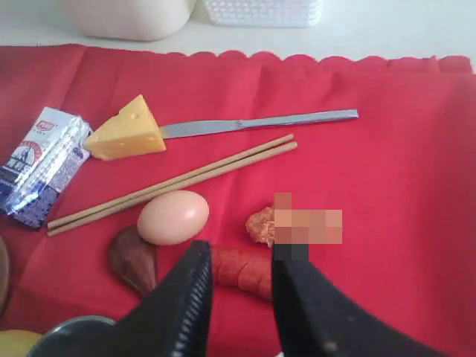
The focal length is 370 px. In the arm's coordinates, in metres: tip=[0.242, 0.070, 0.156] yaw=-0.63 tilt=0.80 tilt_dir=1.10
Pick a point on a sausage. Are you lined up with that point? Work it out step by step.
Sausage: at (248, 269)
Where the gripper would land if lowered vertically: (270, 305)
Gap right in the image ≈ -0.013 m
Gap up in the image ≈ 0.023 m
Image right, in the arm's axes = (cos(yaw), sin(yaw)) = (cos(-0.63), sin(-0.63)) = (0.808, -0.589)
Image up, in the arm's axes = (-sin(yaw), cos(yaw)) = (0.589, 0.808)
Move = gap right × image right + gap up × image up = -0.013 × (0.808, -0.589) + 0.023 × (0.589, 0.808) = (0.003, 0.026) m
New position = tip + move = (0.242, 0.070) + (0.003, 0.026) = (0.245, 0.096) m
Length of the move = √(0.003² + 0.026²) = 0.026 m
Lined up (within 0.02 m)? 0.026 ≥ 0.02, so no
